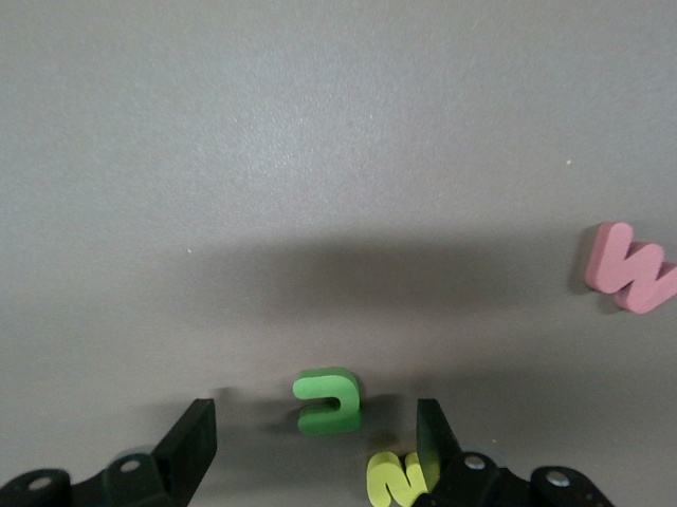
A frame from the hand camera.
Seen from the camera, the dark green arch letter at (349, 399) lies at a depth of 154 millimeters.
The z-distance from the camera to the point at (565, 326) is 154 millimeters.
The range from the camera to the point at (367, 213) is 150 millimeters.
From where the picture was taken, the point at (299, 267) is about 153 millimeters away.
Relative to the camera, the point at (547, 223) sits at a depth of 149 millimeters.
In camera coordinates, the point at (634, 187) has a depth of 147 millimeters.
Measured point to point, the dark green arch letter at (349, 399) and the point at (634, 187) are 130 millimeters apart.
